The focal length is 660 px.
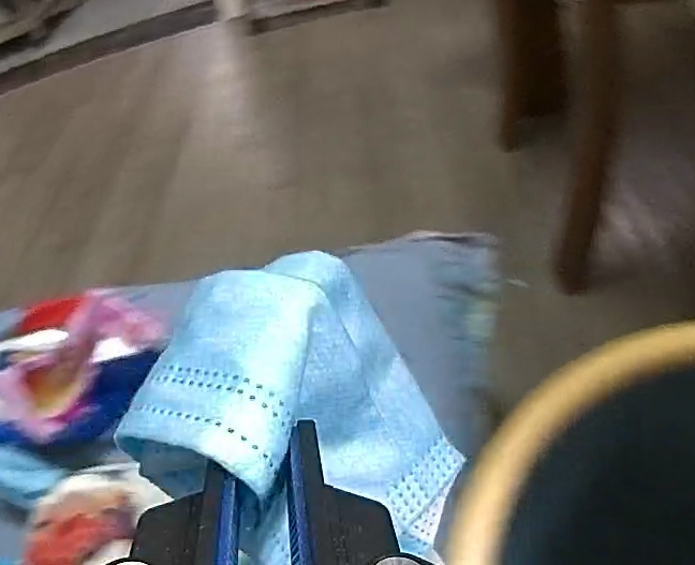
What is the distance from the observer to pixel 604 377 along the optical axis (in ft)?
1.02

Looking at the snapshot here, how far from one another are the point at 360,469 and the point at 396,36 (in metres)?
1.30

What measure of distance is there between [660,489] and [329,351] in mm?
332

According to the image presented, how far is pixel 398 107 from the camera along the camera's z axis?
109.0 cm

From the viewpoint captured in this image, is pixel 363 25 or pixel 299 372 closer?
pixel 299 372

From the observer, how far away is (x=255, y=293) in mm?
132

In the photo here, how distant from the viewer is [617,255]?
73.6 centimetres

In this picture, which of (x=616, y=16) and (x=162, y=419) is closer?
(x=162, y=419)

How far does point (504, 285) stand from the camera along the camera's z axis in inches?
29.19

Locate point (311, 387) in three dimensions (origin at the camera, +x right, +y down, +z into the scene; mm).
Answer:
(-7, 21, 129)

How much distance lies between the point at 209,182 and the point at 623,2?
2.406 ft

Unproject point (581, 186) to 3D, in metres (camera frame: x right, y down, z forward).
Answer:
(0.232, -0.094, 0.618)

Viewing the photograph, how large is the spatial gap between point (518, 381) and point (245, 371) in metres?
0.56

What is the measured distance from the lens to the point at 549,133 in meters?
0.94

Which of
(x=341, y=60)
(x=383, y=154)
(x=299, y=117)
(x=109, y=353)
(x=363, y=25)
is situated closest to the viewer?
(x=109, y=353)

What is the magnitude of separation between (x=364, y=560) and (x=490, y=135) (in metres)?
0.95

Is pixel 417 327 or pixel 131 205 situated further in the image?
pixel 131 205

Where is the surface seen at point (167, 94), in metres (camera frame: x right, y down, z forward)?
(-0.385, -0.411, 1.361)

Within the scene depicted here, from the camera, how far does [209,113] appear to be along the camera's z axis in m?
1.24

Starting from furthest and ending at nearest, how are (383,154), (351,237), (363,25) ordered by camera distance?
(363,25) > (383,154) > (351,237)

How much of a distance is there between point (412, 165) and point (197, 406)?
2.860 feet

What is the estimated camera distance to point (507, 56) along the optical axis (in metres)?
0.85

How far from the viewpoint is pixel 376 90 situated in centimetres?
115.0
